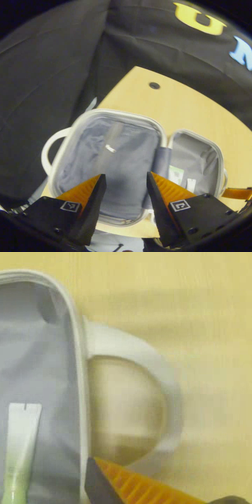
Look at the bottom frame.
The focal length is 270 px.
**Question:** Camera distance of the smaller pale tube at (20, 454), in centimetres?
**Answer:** About 24 centimetres

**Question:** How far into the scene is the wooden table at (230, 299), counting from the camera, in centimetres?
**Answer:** About 25 centimetres

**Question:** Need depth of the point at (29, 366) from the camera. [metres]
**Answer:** About 0.26 metres

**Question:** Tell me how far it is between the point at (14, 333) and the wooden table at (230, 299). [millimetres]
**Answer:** About 235 millimetres

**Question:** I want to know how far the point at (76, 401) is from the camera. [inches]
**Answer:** About 7 inches

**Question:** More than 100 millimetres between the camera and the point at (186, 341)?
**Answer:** Yes

